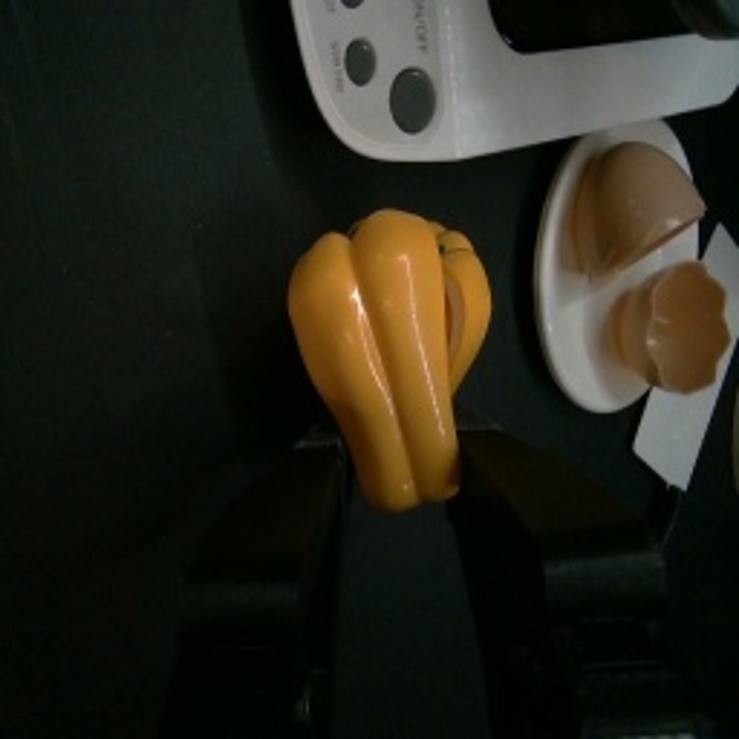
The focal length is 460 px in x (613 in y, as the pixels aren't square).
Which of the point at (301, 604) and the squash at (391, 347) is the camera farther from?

The squash at (391, 347).

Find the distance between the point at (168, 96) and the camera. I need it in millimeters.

121 millimeters.

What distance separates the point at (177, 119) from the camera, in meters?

0.122 meters.

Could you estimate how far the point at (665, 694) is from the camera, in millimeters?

63 millimeters.

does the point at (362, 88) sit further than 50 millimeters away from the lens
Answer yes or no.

Yes.

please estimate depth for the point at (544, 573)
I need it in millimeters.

71 millimeters.

